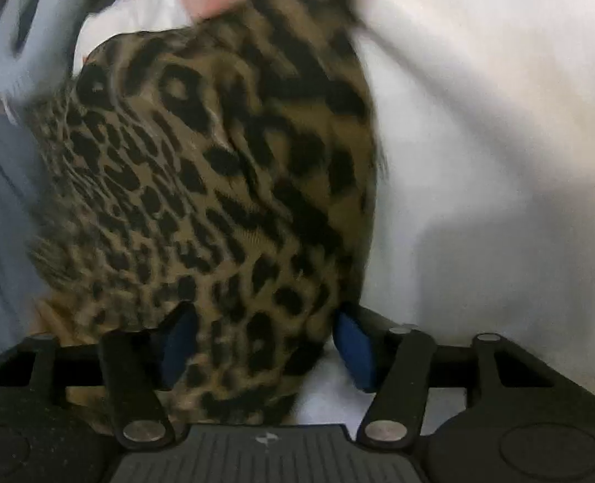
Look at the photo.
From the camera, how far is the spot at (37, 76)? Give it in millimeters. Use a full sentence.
The depth of the spot at (37, 76) is 454 millimeters.
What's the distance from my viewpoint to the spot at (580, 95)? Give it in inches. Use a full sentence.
The z-distance from the camera to the spot at (580, 95) is 3.0 inches.
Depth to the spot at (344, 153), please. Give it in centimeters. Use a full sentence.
Measured from the camera, the spot at (344, 153) is 12.7 centimeters away.
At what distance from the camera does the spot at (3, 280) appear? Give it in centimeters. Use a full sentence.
The distance between the lens and the spot at (3, 280) is 55.3 centimeters.
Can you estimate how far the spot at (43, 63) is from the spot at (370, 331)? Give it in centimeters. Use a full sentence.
The direct distance between the spot at (370, 331) and the spot at (43, 63) works out to 57.2 centimeters.
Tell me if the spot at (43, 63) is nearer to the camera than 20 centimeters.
Nope.
